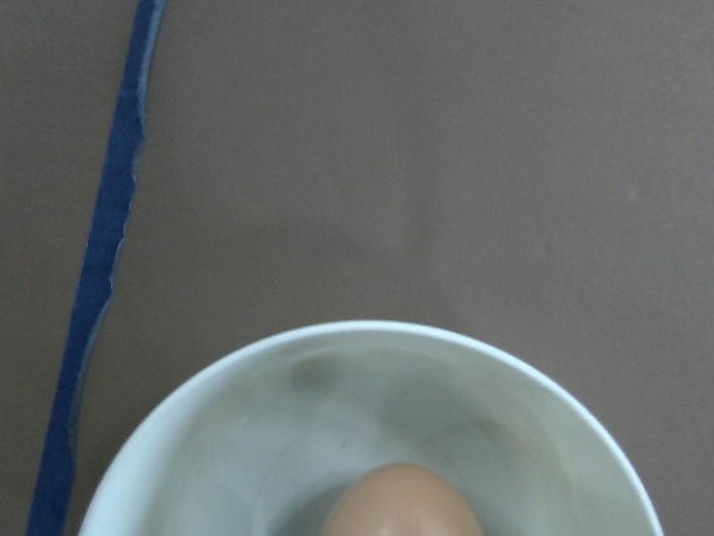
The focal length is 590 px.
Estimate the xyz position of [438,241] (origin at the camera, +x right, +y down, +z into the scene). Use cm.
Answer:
(2.3, -0.8, 16.7)

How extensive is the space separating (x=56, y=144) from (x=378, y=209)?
92 mm

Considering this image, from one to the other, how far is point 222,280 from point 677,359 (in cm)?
12.9

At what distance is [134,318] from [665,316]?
0.149 meters

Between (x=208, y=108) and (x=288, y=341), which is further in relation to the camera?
(x=208, y=108)

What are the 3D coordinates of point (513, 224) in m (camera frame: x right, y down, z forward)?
(0.044, -0.012, 0.167)

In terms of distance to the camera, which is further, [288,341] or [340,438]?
[340,438]

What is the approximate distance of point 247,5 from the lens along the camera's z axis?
0.543 feet

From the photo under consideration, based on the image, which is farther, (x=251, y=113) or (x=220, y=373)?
(x=251, y=113)

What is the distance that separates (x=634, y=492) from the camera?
121mm

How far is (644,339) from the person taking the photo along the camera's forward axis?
0.551 ft

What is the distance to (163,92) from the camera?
0.165 meters

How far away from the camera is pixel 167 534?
0.490 feet

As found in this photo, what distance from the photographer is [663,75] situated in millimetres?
168

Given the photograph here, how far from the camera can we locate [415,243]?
0.546 feet

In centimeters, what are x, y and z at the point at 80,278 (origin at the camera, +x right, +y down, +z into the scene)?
(-7.7, 0.3, 16.4)

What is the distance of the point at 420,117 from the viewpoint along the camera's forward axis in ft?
0.547

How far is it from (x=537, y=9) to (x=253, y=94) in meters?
0.084

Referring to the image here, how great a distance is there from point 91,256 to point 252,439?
0.068m

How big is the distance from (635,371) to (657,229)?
0.040m

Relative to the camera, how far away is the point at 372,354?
155 millimetres
